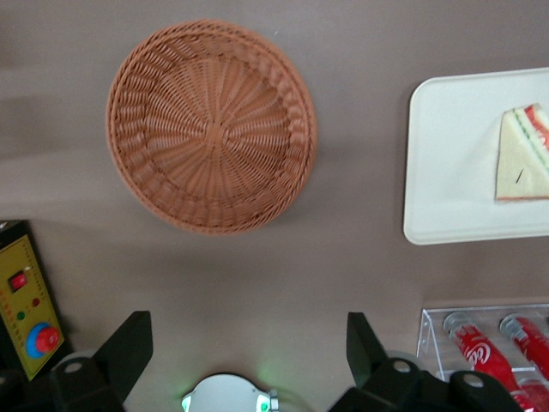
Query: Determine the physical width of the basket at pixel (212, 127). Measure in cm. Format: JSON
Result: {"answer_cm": 28.9}
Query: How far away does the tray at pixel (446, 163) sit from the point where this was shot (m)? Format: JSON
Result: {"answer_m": 0.523}
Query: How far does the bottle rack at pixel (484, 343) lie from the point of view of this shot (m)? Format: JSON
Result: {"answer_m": 0.540}
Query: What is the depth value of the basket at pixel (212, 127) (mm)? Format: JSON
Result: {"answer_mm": 497}
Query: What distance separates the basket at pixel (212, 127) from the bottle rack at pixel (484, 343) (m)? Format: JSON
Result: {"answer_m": 0.555}
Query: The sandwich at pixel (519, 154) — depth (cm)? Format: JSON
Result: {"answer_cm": 51.6}
